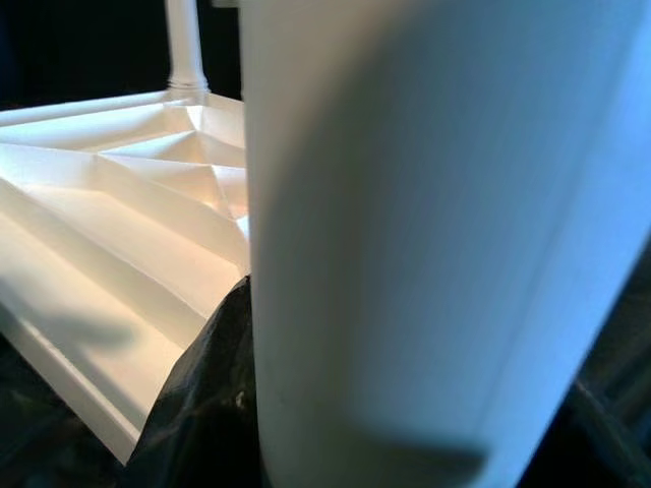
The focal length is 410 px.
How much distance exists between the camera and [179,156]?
0.347m

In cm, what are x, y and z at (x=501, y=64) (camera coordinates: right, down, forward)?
(1.6, -1.6, 3.8)

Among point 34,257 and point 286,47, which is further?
point 34,257

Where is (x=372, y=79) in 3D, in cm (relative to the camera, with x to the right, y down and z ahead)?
(0.5, -1.6, 4.0)

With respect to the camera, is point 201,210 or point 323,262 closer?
point 323,262

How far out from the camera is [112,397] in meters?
0.143

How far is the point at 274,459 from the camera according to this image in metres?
0.062

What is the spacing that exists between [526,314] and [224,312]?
0.152 feet

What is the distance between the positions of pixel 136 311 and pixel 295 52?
0.555ft

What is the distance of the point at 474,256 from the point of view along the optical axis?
0.047 m

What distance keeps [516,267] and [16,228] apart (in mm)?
262

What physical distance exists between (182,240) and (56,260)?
0.063 meters

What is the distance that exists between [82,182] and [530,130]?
31.2cm

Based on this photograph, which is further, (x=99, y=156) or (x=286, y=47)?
(x=99, y=156)

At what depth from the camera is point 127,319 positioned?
0.178 meters

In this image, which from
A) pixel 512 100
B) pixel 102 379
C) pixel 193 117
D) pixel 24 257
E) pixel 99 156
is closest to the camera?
pixel 512 100

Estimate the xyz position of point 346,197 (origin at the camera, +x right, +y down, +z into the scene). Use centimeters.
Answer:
(0.3, -0.5, 4.6)

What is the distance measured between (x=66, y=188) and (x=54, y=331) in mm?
156

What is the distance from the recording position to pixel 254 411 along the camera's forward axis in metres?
0.060

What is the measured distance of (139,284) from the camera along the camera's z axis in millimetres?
193

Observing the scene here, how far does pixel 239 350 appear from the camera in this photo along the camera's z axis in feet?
0.213

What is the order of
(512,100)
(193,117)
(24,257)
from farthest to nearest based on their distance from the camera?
(193,117)
(24,257)
(512,100)

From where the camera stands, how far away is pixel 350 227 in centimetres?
4.7
